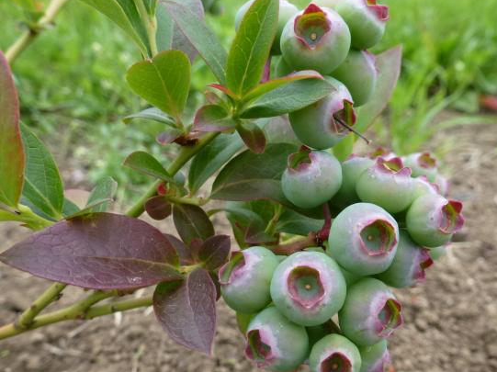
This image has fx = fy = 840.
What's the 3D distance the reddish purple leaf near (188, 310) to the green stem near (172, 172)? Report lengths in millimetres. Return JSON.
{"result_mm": 29}
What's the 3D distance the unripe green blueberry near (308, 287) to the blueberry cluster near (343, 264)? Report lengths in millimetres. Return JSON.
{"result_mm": 7}
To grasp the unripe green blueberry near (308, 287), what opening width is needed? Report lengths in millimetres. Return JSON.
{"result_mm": 13}
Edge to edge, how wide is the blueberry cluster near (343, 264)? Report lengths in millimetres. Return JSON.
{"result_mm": 31}
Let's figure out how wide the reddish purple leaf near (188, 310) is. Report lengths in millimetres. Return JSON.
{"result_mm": 11}
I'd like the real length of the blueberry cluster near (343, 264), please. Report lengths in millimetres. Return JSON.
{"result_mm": 47}
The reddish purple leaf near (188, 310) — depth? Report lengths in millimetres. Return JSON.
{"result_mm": 152}
